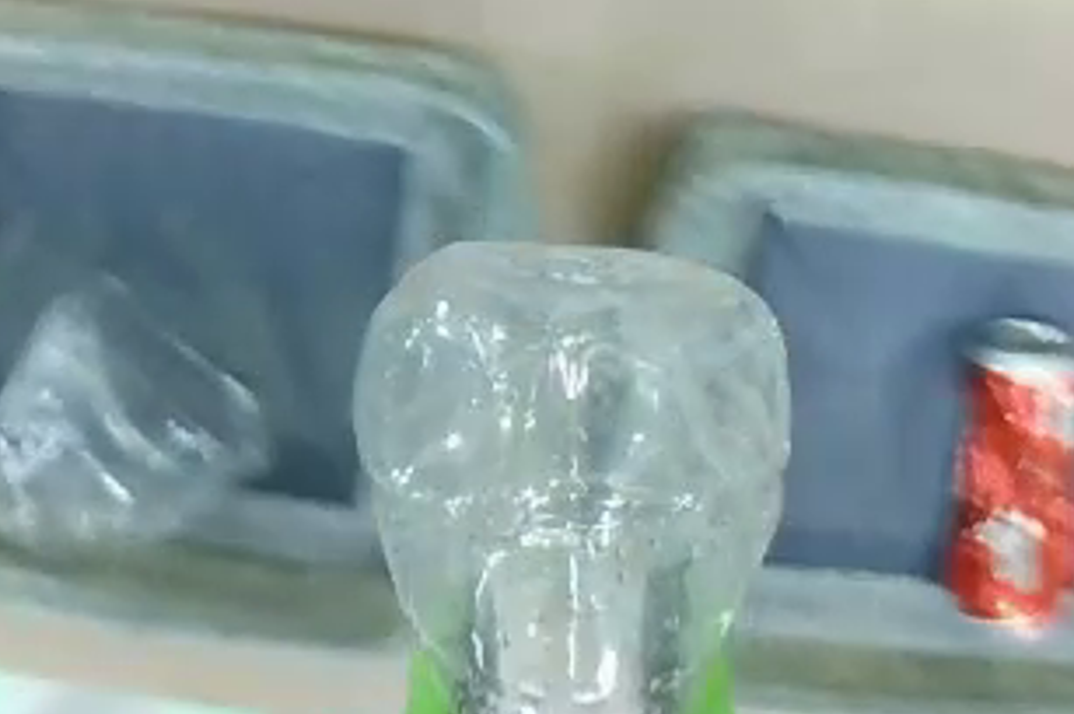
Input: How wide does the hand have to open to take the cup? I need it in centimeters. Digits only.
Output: 9.5
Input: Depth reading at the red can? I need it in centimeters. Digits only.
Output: 48.6
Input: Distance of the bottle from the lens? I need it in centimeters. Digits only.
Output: 11.5
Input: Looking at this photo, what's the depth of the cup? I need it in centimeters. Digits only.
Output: 48.3
